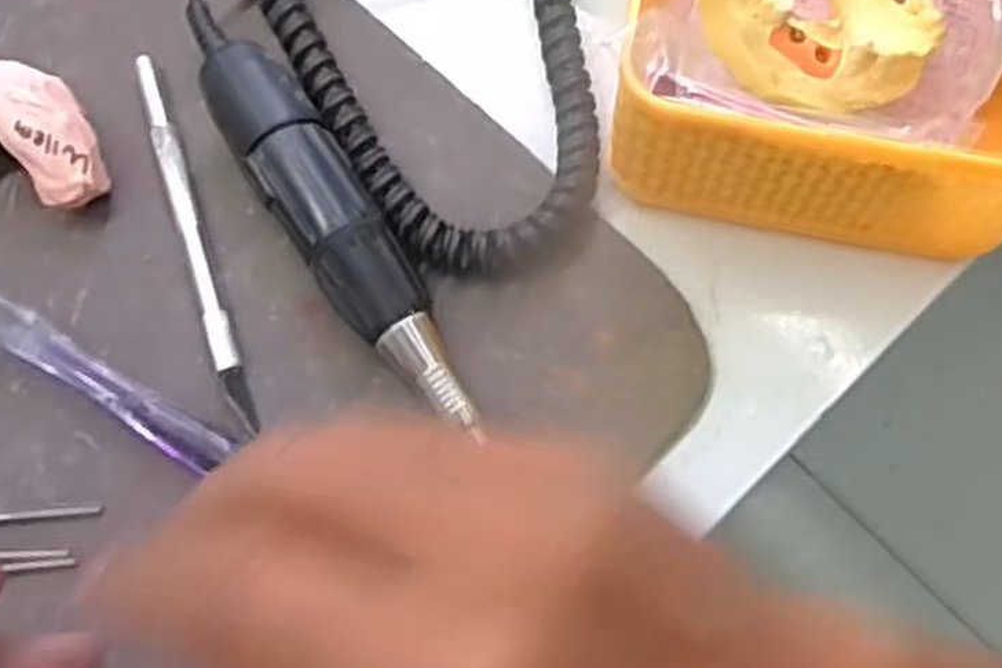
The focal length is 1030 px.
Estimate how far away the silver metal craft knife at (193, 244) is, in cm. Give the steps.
Opposite edges: (142, 54), (248, 434)
Actual size across the view ≈ 12.3 cm
Apparent size = √((248 - 142)² + (434 - 54)²) = 395 px
Depth = focal length × actual size / apparent size = 1030 × 12.3 / 395 = 32.1 cm
